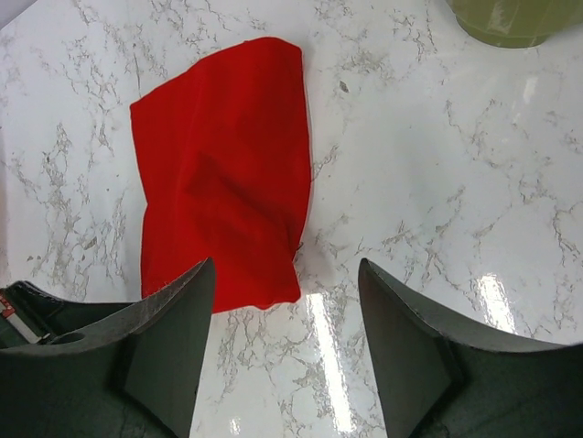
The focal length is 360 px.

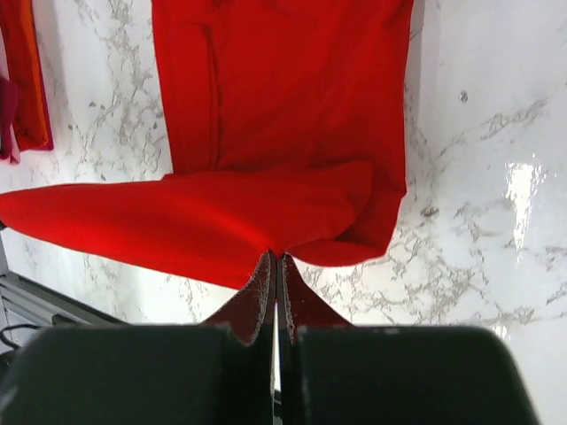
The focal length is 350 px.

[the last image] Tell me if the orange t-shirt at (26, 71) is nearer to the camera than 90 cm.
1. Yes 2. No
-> 1
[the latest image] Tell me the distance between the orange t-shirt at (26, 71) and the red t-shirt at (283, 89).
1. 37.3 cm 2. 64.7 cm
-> 1
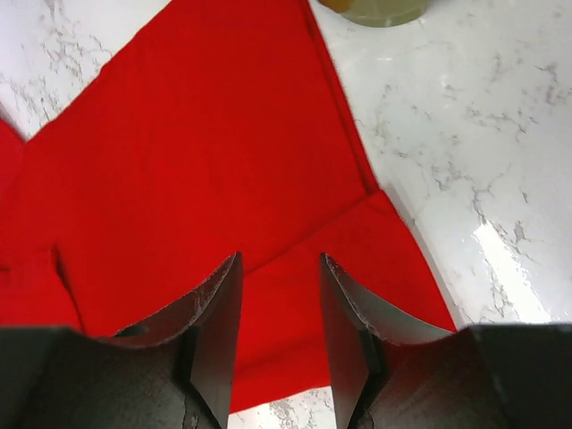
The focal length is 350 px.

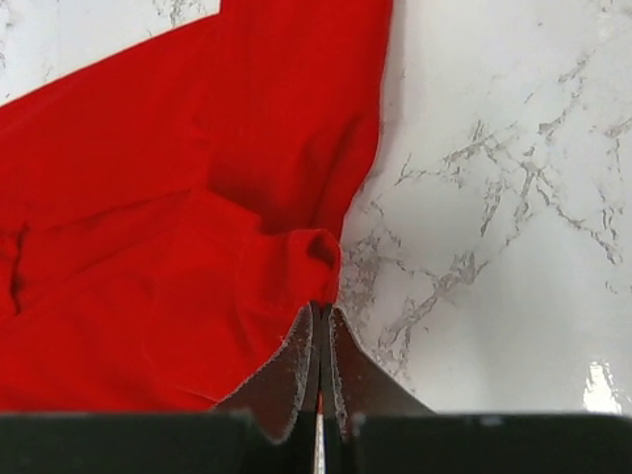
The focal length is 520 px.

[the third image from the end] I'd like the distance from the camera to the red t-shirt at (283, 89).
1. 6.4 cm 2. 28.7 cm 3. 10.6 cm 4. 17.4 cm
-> 2
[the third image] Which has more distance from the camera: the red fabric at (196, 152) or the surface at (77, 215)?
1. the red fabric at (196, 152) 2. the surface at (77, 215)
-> 2
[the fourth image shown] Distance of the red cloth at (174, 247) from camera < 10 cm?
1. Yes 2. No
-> 2
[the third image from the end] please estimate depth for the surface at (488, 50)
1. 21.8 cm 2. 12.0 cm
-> 1
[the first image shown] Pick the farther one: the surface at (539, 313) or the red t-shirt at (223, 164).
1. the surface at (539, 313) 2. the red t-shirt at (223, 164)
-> 2
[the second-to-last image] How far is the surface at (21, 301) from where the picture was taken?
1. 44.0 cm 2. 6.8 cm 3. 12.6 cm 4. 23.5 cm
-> 1
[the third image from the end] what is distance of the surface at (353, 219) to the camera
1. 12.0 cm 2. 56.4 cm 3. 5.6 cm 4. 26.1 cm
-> 4
